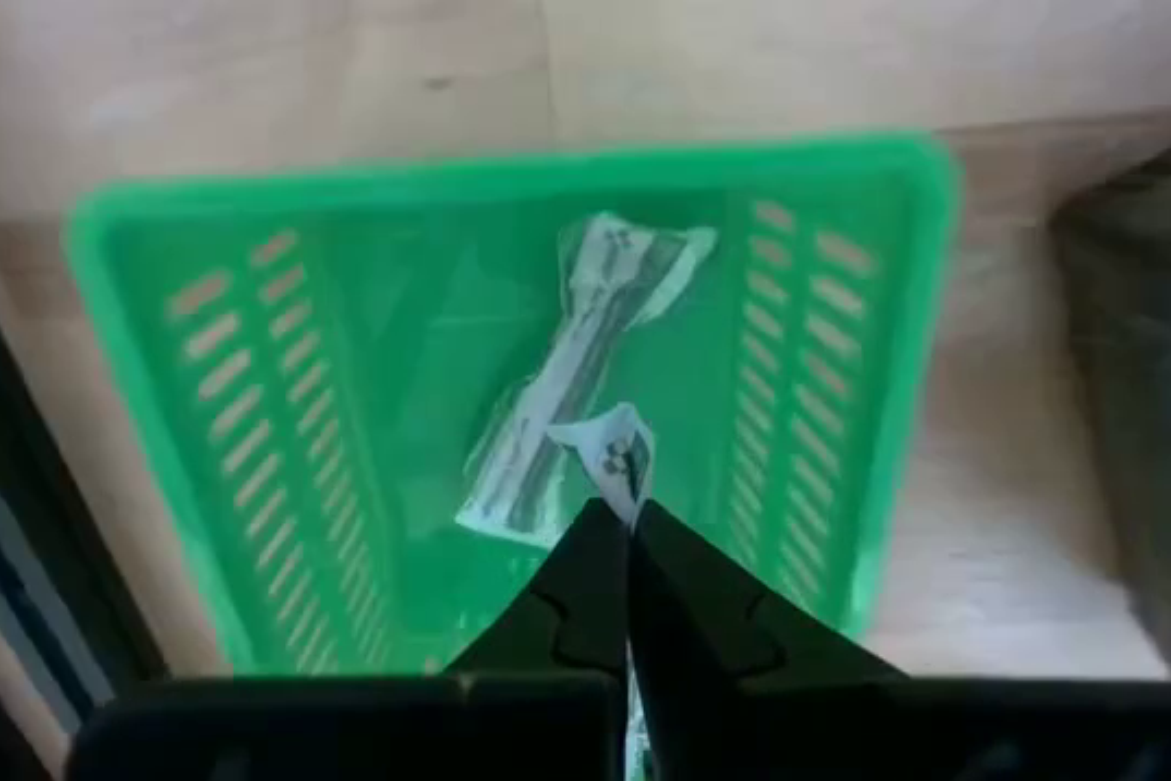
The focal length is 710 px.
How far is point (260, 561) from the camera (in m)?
0.124
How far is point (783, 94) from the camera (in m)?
0.131
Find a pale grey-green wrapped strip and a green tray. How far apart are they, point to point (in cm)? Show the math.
Pale grey-green wrapped strip: at (581, 361), depth ≈ 14.2 cm
Green tray: at (175, 326), depth ≈ 10.1 cm
Offset across the image ≈ 6.0 cm
Depth offset = 14.2 - 10.1 = 4.1 cm
Distance = √(offset across the image² + depth offset²) = √(6.0² + 4.1²) = 7.3 cm
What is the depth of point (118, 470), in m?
0.167
